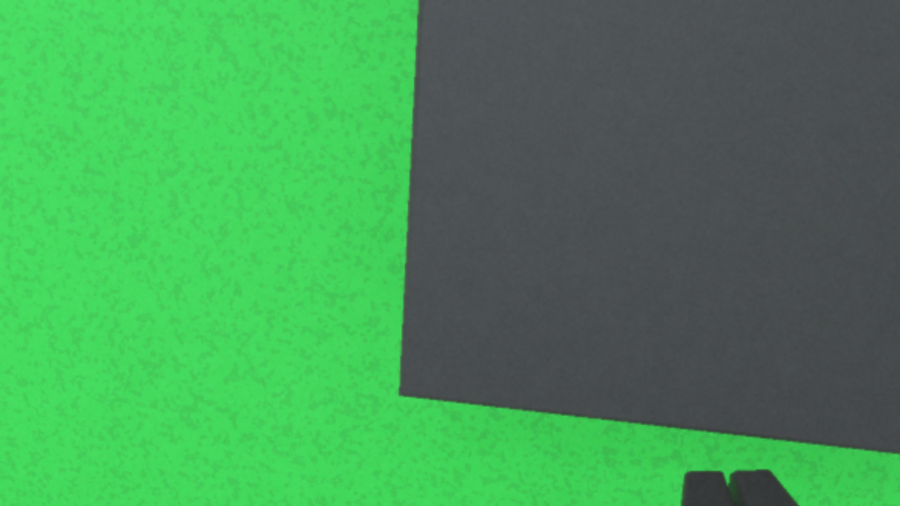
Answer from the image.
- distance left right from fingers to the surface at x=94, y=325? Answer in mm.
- It's 91mm left.
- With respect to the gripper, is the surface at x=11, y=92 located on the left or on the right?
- Pretty sure it's left.
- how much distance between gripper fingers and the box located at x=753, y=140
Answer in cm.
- 4.1cm in a straight line.
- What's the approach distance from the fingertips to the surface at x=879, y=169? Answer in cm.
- The surface at x=879, y=169 is 0.8cm ahead.
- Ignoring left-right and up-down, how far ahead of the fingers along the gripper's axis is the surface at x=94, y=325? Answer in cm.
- About 3.8cm along the axis.
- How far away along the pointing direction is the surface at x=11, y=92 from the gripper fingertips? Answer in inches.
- 1.8in from the fingertips.
